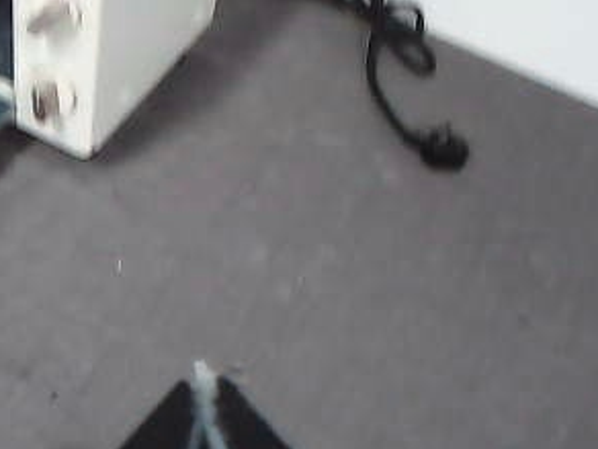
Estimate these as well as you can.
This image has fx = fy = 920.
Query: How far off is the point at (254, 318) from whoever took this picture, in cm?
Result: Looks like 65.1 centimeters.
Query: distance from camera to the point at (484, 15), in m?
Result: 0.881 meters from the camera.
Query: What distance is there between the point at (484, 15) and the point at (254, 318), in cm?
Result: I'd say 40.2 centimeters.
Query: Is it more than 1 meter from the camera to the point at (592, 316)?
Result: No.
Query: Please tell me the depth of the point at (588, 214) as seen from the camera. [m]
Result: 0.801 meters.
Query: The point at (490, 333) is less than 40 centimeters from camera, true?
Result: No.
